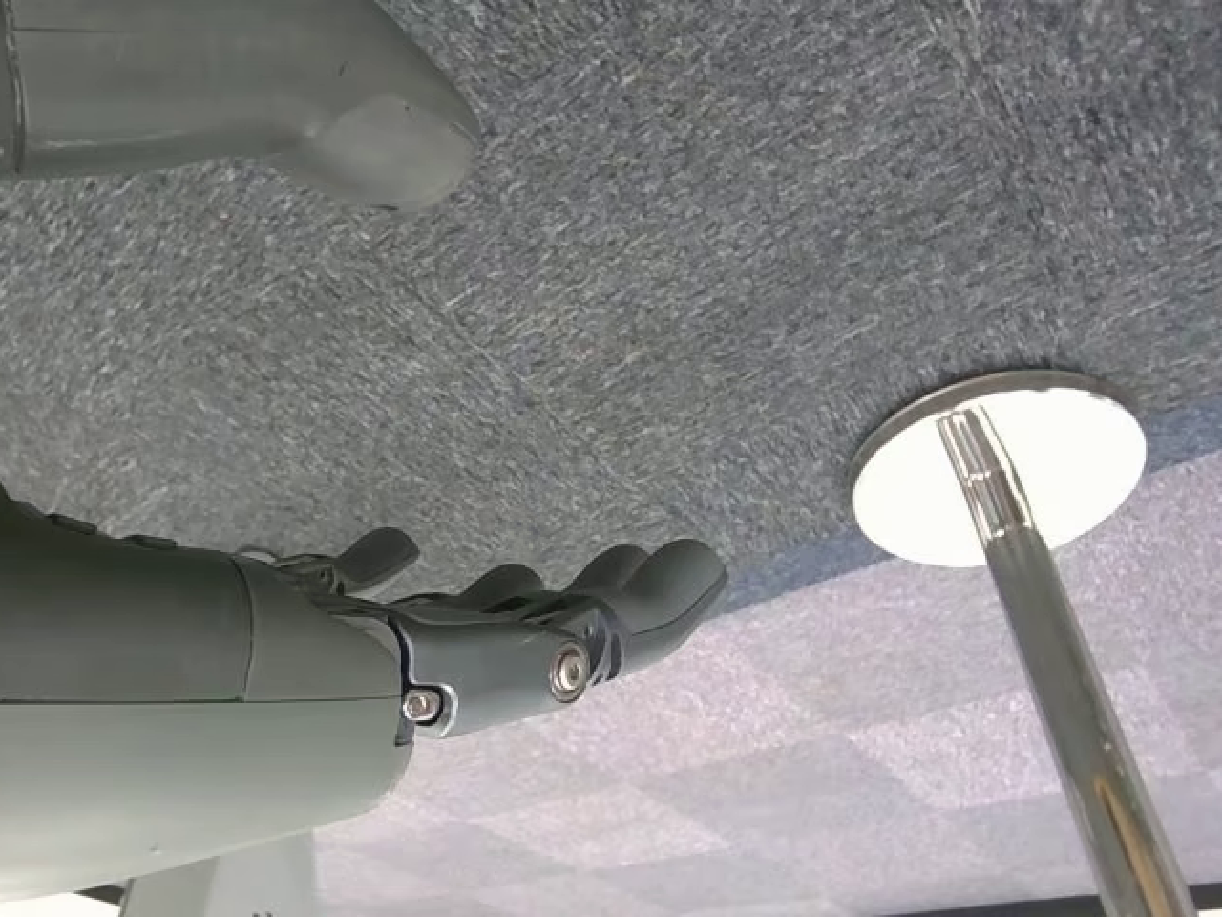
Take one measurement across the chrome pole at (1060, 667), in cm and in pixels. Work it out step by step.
Physical size ≈ 5.1 cm
Edges: (1030, 680), (1090, 656)
Size in the image = sqrt((1090 - 1030)^2 + (680 - 656)^2) = 65 px
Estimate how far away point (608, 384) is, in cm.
94.3
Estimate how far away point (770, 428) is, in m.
0.949
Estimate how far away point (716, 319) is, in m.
0.854
